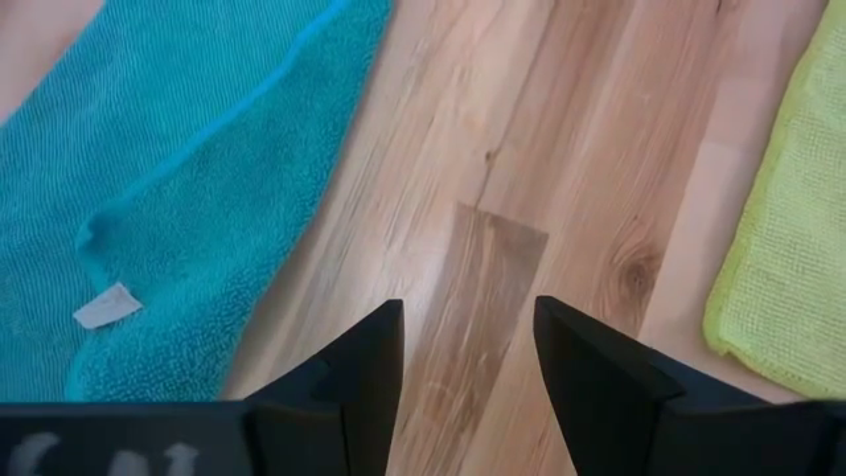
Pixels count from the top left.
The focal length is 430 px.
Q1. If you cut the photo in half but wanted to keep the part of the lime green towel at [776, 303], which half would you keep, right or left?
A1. right

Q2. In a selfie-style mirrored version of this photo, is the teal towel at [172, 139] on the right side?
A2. yes

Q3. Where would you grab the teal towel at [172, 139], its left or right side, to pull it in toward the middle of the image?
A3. right

